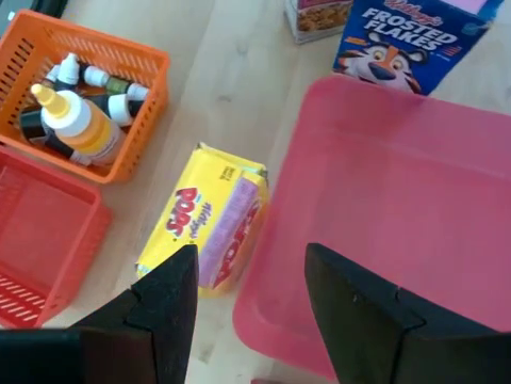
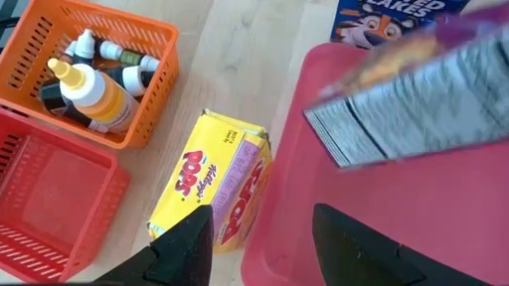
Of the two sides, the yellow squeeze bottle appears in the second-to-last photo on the left.
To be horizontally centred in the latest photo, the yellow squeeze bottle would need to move right.
